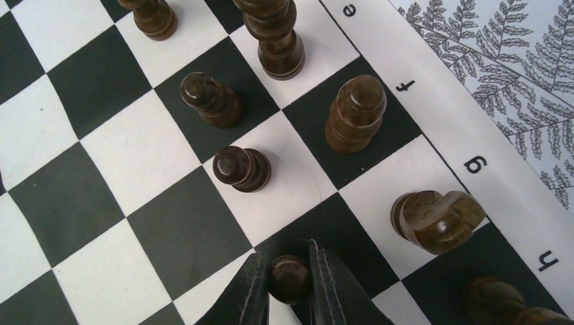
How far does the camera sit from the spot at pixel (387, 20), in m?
Maybe 0.110 m.
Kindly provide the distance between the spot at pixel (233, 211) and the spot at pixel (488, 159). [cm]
It comes to 9.3 cm.
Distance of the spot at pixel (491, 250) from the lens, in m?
About 0.097 m from the camera.
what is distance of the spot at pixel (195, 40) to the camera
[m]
Maybe 0.118 m.
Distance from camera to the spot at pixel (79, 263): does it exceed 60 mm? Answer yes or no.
yes
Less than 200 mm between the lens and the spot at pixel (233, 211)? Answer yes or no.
yes
